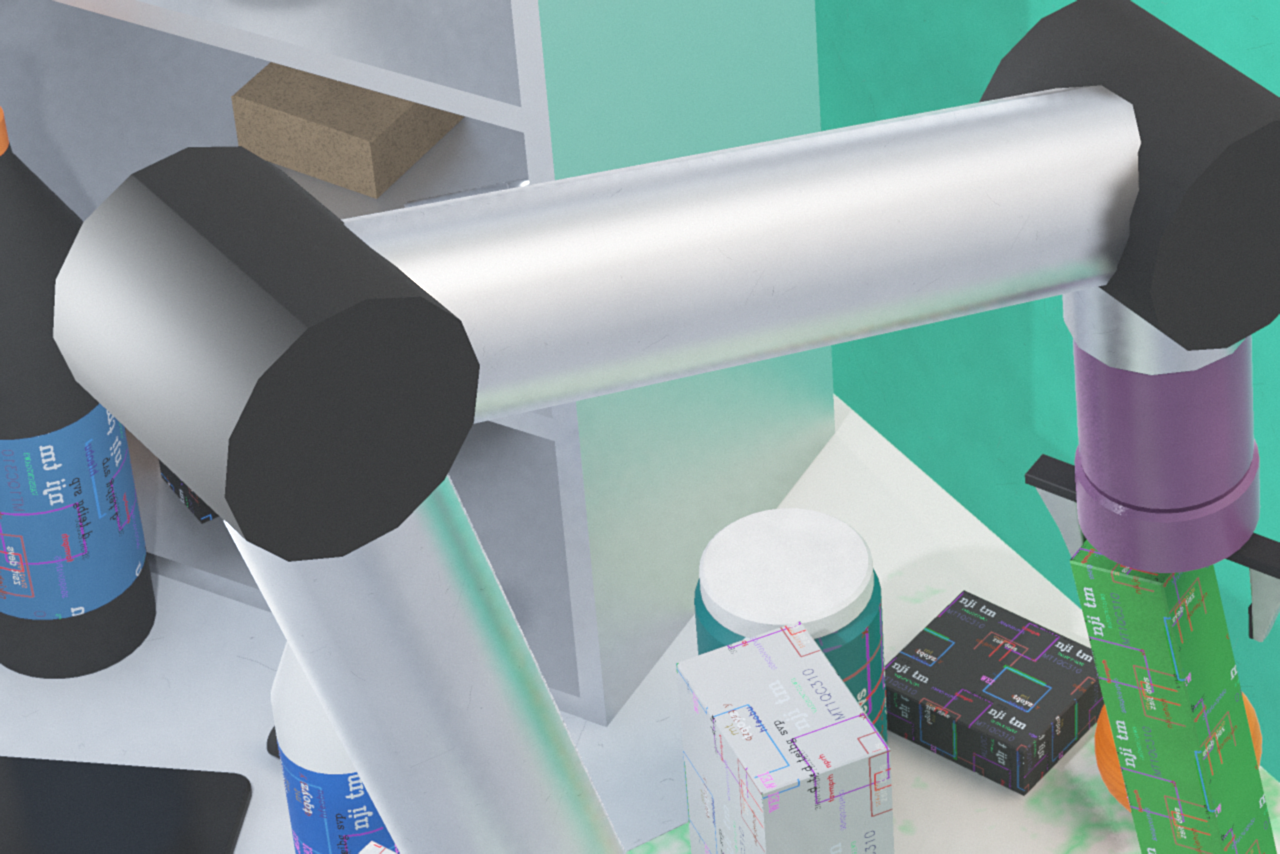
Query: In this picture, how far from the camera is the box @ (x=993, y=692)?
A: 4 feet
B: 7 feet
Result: B: 7 feet
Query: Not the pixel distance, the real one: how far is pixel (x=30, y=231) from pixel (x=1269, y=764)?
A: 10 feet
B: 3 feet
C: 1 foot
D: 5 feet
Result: B: 3 feet
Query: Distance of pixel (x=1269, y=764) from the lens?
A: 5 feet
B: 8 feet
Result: B: 8 feet
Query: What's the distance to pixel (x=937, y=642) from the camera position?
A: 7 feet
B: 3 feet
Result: A: 7 feet
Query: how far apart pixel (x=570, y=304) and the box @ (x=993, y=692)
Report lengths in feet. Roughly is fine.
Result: 2 feet
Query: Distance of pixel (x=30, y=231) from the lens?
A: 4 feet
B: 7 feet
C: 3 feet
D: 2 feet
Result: B: 7 feet
